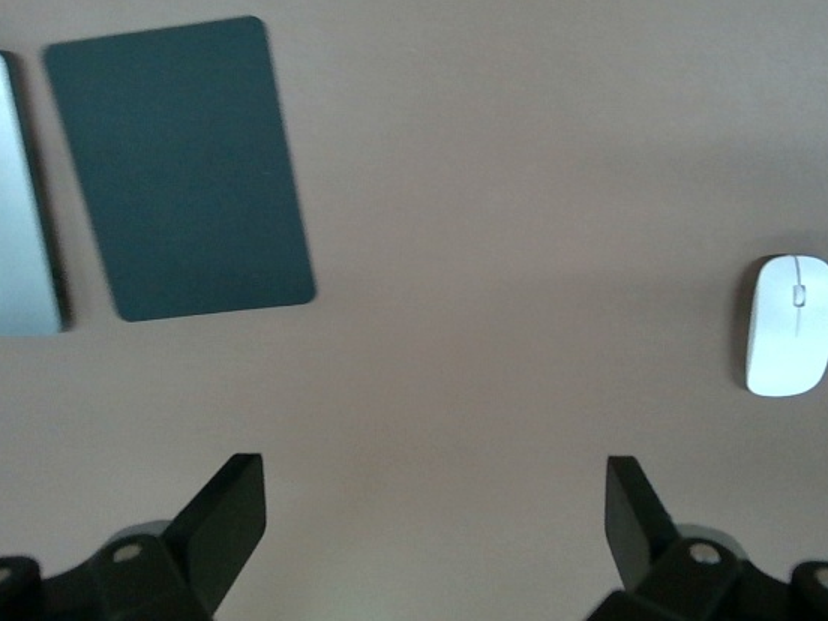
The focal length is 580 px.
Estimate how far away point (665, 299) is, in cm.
44.2
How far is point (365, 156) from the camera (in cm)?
41.8
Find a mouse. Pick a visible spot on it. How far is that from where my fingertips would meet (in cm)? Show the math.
Where the fingertips would meet: pixel (434, 487), depth: about 16.4 cm
Mouse: pixel (794, 297), depth: about 41.7 cm
Forward = object depth - fingertip depth = 41.7 - 16.4 = 25.3 cm
Right of the fingertips: about 24.3 cm
Down from the fingertips: about -4.0 cm
Distance = sqrt(forward^2 + right^2 + down^2) = sqrt(25.3^2 + 24.3^2 + (-4.0)^2) = 35.3 cm
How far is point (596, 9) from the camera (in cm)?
39.0
